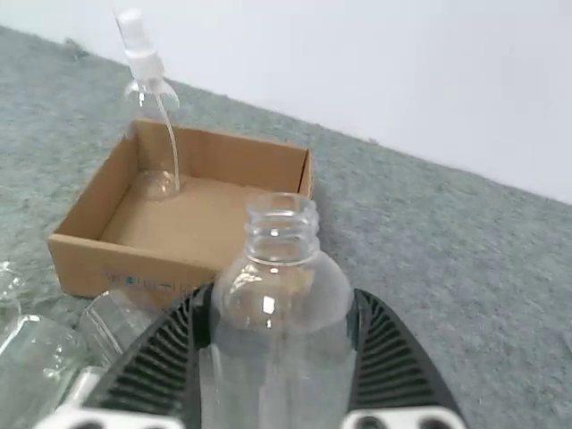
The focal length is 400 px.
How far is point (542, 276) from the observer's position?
0.371 m

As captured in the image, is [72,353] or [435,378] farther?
[72,353]

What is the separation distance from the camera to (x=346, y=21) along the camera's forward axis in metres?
0.424

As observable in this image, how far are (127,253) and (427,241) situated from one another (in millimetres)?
264

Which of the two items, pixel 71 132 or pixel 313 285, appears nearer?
pixel 313 285

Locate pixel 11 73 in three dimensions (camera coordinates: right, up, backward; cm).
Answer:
(-33.5, 16.7, -47.4)

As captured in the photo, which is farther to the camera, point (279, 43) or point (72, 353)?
point (279, 43)

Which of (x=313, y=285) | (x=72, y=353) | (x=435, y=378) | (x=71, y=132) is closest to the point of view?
(x=435, y=378)

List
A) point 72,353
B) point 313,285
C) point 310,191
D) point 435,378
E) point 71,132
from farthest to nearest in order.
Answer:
point 71,132
point 310,191
point 72,353
point 313,285
point 435,378

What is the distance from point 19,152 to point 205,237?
0.202 m

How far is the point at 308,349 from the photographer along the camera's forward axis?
0.113m

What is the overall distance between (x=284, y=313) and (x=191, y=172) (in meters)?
0.295

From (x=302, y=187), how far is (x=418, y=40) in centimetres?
20.5

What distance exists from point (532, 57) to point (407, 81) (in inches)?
4.73

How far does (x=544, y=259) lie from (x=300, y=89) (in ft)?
1.044

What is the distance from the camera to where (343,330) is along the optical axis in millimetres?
116

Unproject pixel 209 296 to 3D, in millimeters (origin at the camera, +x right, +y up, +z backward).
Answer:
(-25, -24, -121)

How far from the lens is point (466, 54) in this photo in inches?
16.23

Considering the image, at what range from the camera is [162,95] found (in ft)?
1.010

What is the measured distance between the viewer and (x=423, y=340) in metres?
0.298

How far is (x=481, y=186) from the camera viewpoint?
467 millimetres

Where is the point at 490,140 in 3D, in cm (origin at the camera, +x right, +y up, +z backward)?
(22.1, 8.4, -45.7)

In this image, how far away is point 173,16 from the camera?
0.474m
